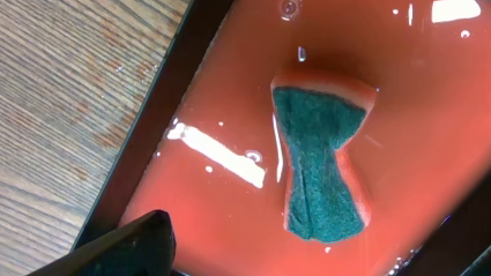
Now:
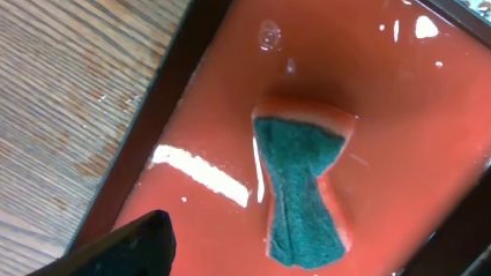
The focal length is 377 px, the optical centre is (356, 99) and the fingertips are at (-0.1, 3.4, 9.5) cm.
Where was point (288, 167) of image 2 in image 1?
[307, 140]
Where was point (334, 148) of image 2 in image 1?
[354, 120]
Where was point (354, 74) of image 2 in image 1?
[376, 45]
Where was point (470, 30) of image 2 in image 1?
out of view
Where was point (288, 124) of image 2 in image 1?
[308, 94]
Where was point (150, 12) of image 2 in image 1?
out of view
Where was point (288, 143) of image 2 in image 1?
[308, 115]
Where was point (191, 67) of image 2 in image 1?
[209, 36]
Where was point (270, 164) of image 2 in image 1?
[289, 136]
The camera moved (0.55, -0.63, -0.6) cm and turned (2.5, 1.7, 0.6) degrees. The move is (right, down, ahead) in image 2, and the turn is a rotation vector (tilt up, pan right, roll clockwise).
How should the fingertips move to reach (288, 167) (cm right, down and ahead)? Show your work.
In image 1: (307, 140)
Lens distortion: small
With the camera's turn undone = (307, 140) rotated by (-2.5, -1.7, -0.6) degrees = (296, 158)
Disparity in y = 158 - 167 = -9 px, too small to triangulate
Depth ≈ 19.4 cm
Right of the camera = (x - centre x) * depth / focal length = (288 - 356) * 19.4 / 377 = -3.5 cm
Down from the camera = (y - centre y) * depth / focal length = (167 - 99) * 19.4 / 377 = 3.5 cm
Offset = (right, down, depth) - fingertips = (-3.5, 3.5, 19.4) - (-0.1, 3.4, 9.5) = (-3.4, 0.1, 9.9) cm
Is that point where the fingertips would close? no
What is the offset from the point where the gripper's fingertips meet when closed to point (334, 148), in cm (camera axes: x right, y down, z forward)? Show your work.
In image 1: (354, 120)
Lens distortion: small
With the camera's turn undone = (354, 120) rotated by (-2.5, -1.7, -0.6) degrees = (343, 137)
Disparity in y = 137 - 148 = -11 px
Pixels from centre = 137 - 99 = 38 px
Depth = (focal length * move down - pixels from centre * move ahead) / disparity = (377 * (-0.63) - 38 * (-0.6)) / (-11) = (-237.51 - (-22.8)) / (-11) = -214.71 / (-11) = 19.5 cm
Right of the camera = (x - centre x) * depth / focal length = (334 - 356) * 19.5 / 377 = -1.1 cm
Down from the camera = (y - centre y) * depth / focal length = (148 - 99) * 19.5 / 377 = 2.5 cm
Offset = (right, down, depth) - fingertips = (-1.1, 2.5, 19.5) - (-0.1, 3.4, 9.5) = (-1.0, -0.9, 10.0) cm
Is that point where the fingertips would close? no
